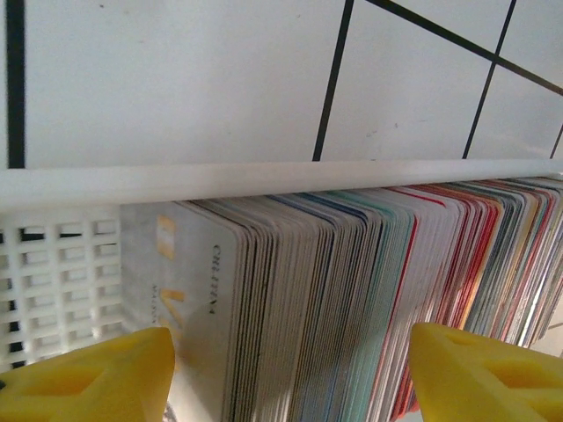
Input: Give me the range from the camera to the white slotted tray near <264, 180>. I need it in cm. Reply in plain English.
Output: The estimated depth of the white slotted tray near <264, 180> from the camera is 8.6 cm.
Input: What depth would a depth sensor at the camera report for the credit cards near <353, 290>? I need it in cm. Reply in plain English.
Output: The credit cards near <353, 290> appear at a camera distance of 9.2 cm.
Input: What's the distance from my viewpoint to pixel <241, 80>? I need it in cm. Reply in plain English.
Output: Seen from the camera, pixel <241, 80> lies at a depth of 11.7 cm.
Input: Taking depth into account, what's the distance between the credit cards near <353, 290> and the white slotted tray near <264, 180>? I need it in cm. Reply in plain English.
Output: The distance of the credit cards near <353, 290> from the white slotted tray near <264, 180> is about 3.7 cm.
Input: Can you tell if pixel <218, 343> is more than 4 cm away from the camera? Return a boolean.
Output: True
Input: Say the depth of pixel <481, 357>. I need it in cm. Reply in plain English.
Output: Pixel <481, 357> lies at roughly 7.0 cm from the camera.
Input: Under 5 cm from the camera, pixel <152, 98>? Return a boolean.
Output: False
